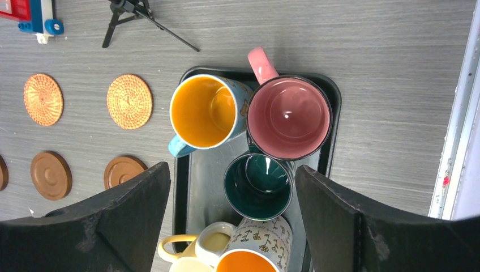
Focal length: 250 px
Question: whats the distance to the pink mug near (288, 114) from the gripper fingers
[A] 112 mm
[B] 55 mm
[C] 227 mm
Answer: C

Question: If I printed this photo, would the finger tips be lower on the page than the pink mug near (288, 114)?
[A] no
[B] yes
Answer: B

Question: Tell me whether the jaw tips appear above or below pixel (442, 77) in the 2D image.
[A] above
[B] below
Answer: B

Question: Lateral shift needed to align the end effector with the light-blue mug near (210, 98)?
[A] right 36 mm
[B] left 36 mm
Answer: B

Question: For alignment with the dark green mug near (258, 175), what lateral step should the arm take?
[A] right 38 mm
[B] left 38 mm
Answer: A

